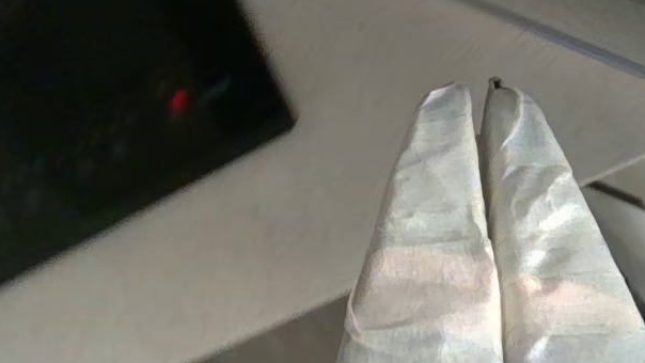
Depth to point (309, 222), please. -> Roughly 0.396 meters
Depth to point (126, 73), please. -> Roughly 0.423 meters
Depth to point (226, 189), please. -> Roughly 0.411 meters
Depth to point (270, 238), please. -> Roughly 0.405 meters
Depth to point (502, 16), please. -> Roughly 0.346 meters
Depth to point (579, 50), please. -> Roughly 0.331 meters
